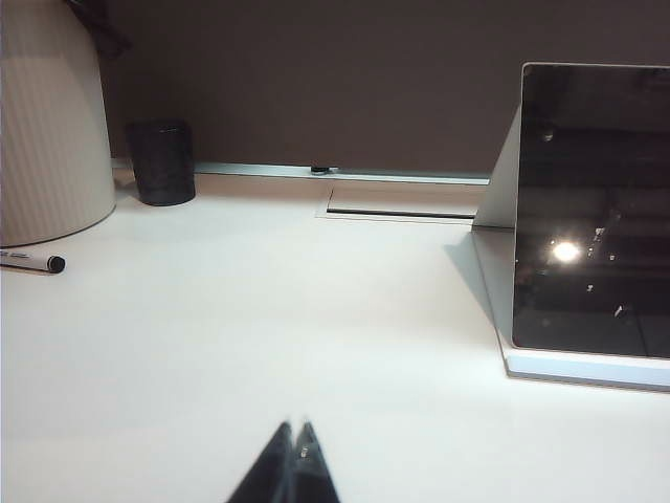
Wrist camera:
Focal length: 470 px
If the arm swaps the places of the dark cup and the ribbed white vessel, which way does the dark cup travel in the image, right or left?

Left.

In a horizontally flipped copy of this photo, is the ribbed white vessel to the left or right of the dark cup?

Right.

